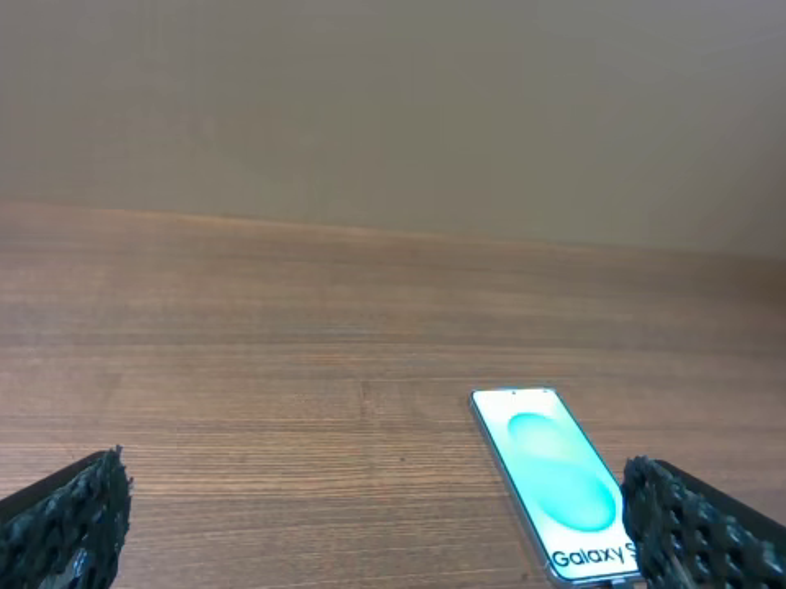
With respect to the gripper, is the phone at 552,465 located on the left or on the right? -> Right
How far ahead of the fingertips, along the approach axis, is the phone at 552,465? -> 0.182 m
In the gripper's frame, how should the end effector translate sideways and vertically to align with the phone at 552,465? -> Right: 0.104 m, then down: 0.171 m
